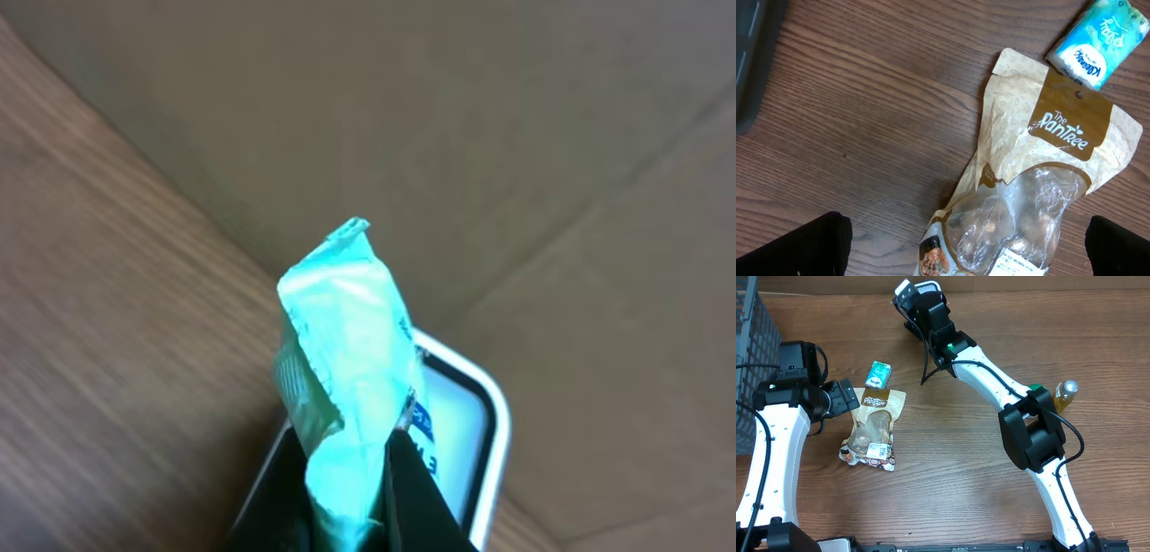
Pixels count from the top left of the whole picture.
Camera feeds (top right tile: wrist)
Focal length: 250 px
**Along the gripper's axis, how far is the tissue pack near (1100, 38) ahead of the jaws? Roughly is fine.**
I'd say 15 centimeters.

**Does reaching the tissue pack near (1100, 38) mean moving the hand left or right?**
right

